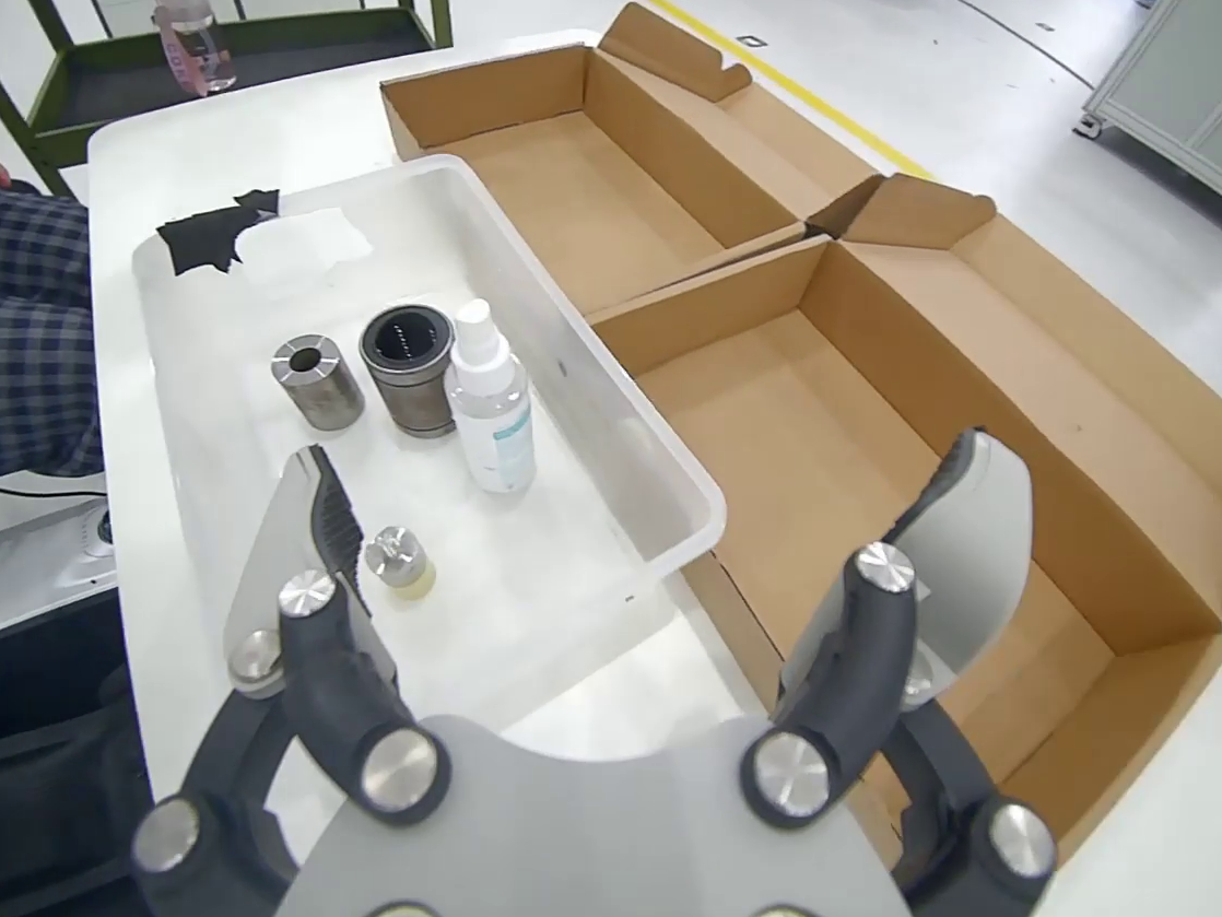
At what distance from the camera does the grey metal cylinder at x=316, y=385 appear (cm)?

29.6 cm

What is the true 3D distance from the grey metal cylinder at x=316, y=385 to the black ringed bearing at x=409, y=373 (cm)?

6.3 cm

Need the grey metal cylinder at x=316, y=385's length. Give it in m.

0.061 m

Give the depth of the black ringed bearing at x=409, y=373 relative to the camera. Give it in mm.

279 mm

